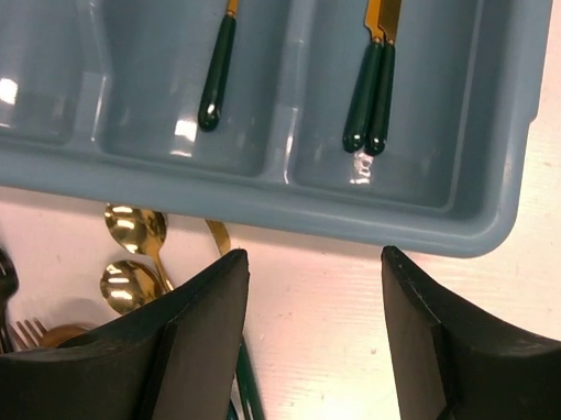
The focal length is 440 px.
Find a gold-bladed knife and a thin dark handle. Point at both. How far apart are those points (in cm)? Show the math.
Gold-bladed knife: pixel (363, 98), depth ≈ 31.5 cm
Thin dark handle: pixel (213, 88), depth ≈ 30.8 cm
Gap in the image plane ≈ 10.7 cm
Depth gap = 31.5 - 30.8 = 0.7 cm
Total distance = √(gap in the image plane² + depth gap²) = √(10.7² + 0.7²) = 10.7 cm
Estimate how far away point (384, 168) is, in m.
0.320
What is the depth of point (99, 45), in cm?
25.5
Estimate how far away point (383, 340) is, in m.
0.323
